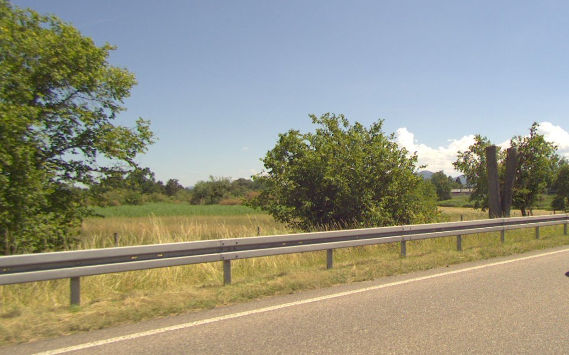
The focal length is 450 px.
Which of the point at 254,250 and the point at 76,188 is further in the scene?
the point at 76,188

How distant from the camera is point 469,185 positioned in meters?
43.8

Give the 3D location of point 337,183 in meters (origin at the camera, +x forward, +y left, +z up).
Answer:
(13.22, -1.61, -0.17)

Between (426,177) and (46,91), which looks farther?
(426,177)

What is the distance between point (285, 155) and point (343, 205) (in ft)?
7.61

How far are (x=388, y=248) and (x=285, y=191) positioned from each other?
12.0ft

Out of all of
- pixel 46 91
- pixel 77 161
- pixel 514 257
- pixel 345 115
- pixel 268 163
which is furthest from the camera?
pixel 345 115

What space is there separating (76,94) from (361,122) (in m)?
9.59

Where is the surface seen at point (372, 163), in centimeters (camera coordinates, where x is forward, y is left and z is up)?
(1567, -316, 47)

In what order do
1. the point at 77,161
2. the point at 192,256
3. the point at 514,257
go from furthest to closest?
the point at 77,161 → the point at 514,257 → the point at 192,256

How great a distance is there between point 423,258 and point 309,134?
268 inches

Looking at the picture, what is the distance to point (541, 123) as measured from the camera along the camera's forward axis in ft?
130

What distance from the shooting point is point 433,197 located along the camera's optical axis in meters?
18.3

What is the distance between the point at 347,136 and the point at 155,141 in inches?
270

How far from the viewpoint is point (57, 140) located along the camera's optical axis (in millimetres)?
10430

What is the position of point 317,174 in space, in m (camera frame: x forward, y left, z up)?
(14.24, -1.07, 0.09)

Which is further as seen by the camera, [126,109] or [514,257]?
[126,109]

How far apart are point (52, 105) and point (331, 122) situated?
8.60 m

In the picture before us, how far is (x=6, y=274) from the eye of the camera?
5.26 meters

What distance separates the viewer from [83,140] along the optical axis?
1112cm

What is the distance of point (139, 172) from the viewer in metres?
11.6

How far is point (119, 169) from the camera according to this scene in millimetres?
11412

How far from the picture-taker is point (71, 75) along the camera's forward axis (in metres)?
11.9
